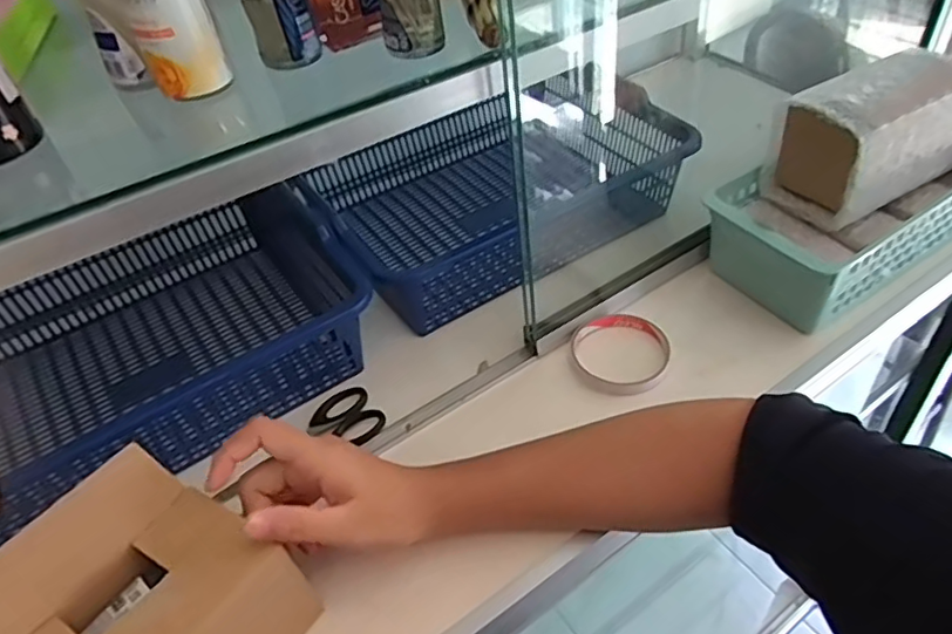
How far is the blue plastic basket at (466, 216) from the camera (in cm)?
67.9
